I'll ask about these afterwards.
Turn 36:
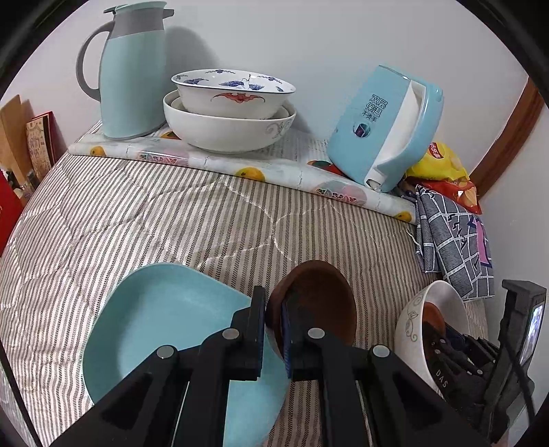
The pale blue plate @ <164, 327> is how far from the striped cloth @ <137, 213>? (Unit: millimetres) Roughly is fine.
134mm.

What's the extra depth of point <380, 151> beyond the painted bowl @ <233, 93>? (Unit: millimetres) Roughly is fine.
67mm.

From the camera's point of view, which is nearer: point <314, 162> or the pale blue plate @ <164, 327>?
The pale blue plate @ <164, 327>.

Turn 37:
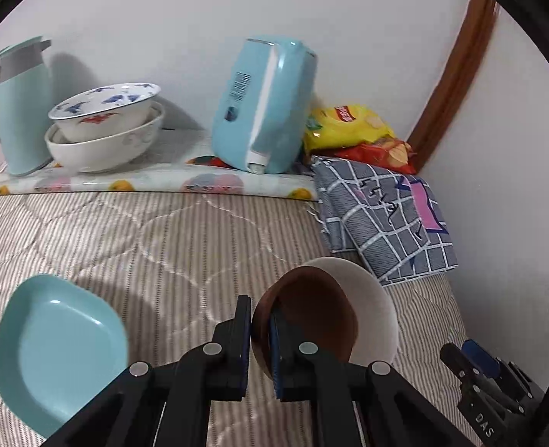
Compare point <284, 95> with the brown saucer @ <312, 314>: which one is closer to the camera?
The brown saucer @ <312, 314>.

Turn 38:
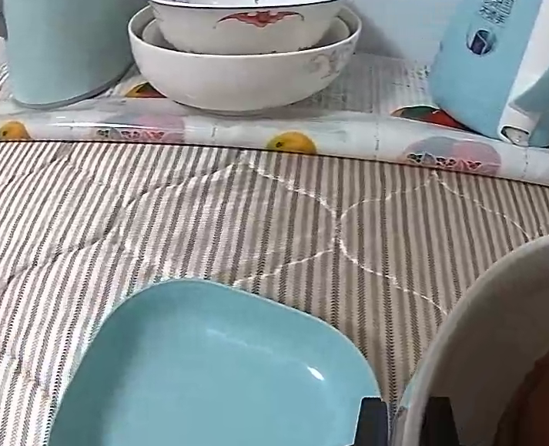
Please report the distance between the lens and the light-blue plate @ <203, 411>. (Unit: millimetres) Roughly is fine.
218mm.

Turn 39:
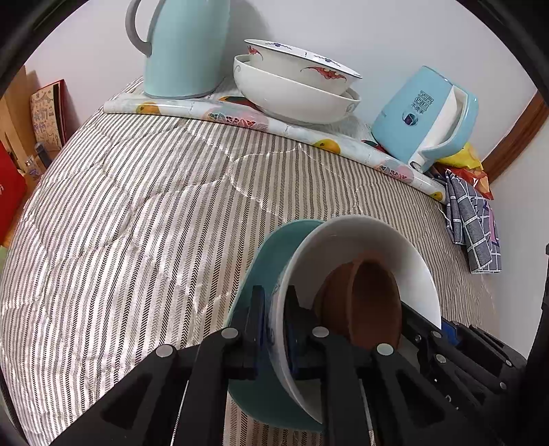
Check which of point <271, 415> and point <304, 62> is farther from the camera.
Point <304, 62>.

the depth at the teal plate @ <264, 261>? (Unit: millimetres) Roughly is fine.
124mm.

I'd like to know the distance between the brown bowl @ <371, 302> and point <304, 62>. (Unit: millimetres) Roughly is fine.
245mm.

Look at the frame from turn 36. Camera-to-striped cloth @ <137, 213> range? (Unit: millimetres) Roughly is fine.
203mm.

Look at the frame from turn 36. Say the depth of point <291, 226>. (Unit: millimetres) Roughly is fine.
242mm.

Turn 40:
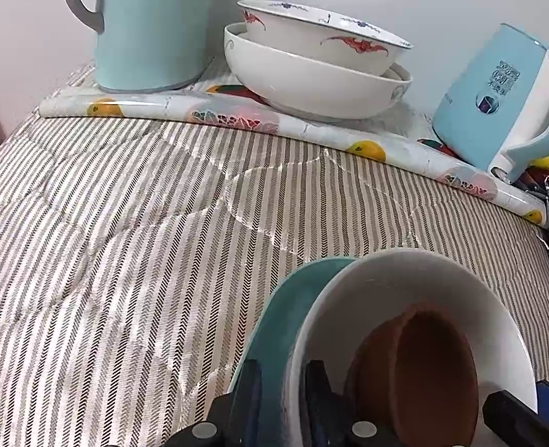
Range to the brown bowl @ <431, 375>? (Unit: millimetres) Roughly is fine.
109mm.

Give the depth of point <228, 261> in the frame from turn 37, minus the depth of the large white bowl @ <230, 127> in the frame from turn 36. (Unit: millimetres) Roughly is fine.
42mm.

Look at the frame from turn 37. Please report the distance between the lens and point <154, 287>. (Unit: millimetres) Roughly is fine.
205mm.

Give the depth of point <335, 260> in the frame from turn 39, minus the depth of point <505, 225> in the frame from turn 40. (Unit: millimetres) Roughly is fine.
-163mm.

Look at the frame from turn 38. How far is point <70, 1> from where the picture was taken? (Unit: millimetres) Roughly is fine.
348mm.

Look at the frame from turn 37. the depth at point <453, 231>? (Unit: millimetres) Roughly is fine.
449mm.

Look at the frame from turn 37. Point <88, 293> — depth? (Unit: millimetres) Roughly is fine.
142mm.

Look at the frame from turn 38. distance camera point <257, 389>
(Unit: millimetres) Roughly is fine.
224mm.

